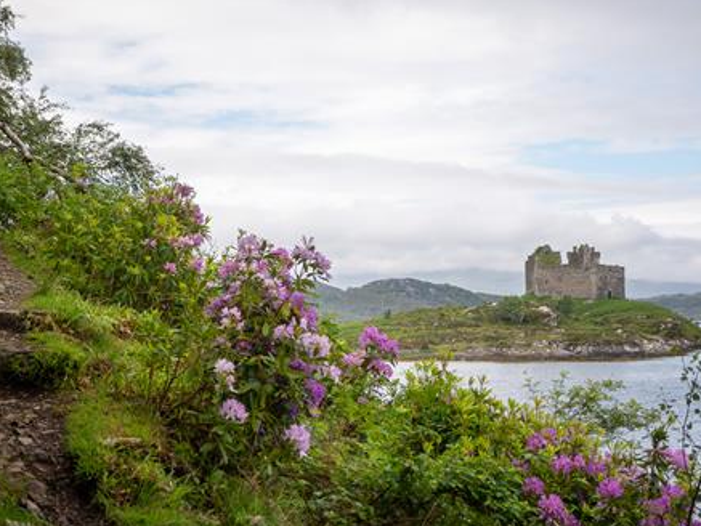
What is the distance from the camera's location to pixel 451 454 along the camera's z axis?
24.7 ft

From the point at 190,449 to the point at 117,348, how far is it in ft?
6.27

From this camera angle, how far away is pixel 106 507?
16.2 ft

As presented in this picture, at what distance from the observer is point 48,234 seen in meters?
11.5

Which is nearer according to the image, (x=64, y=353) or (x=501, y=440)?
(x=64, y=353)

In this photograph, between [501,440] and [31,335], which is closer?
[31,335]

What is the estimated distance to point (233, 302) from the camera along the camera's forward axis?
6.13 metres

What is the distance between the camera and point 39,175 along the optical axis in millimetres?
12943

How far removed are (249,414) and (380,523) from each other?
1.46m

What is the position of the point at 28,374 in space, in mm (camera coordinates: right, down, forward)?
(-2504, 864, 6484)

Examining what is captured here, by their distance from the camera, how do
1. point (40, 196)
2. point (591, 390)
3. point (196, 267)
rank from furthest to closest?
1. point (591, 390)
2. point (40, 196)
3. point (196, 267)

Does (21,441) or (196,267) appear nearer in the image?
(21,441)

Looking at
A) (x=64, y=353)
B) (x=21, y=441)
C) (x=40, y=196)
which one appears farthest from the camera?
(x=40, y=196)

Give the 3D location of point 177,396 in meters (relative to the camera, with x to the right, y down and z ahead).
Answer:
(-1.29, 1.00, 6.22)

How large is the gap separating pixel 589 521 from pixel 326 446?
8.36 feet

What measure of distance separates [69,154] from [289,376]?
12481mm

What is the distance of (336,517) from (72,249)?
5.91 m

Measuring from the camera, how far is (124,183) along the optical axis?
15.8 meters

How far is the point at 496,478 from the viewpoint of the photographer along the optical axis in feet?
25.6

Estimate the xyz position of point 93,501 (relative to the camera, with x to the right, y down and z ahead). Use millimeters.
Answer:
(-1539, 1427, 5026)

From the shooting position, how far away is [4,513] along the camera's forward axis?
14.0ft

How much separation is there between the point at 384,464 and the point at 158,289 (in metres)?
4.17

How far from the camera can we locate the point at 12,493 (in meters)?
4.65
